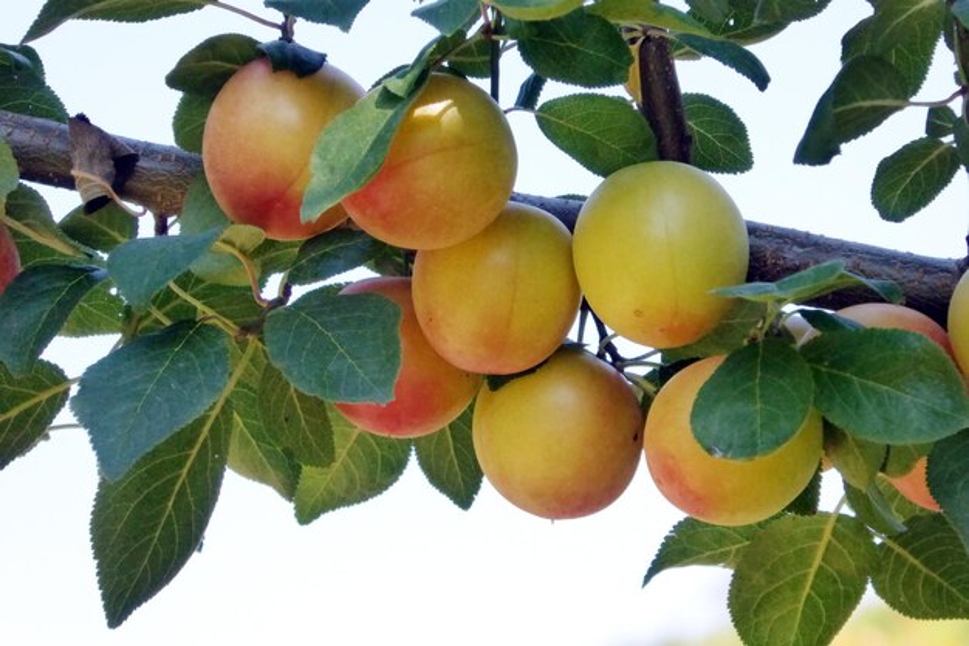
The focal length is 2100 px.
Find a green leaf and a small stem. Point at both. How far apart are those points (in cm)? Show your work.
Green leaf: pixel (158, 513), depth ≈ 52.2 cm
Small stem: pixel (248, 270), depth ≈ 51.6 cm
Difference in the image plane ≈ 6.4 cm
Depth difference = 52.2 - 51.6 = 0.6 cm
Total distance = sqrt(difference in the image plane^2 + depth difference^2) = sqrt(6.4^2 + 0.6^2) = 6.4 cm
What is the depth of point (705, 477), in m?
0.49
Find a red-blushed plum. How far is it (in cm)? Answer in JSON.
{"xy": [660, 253], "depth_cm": 48.1}
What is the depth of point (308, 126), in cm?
50.4
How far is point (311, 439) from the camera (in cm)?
53.3
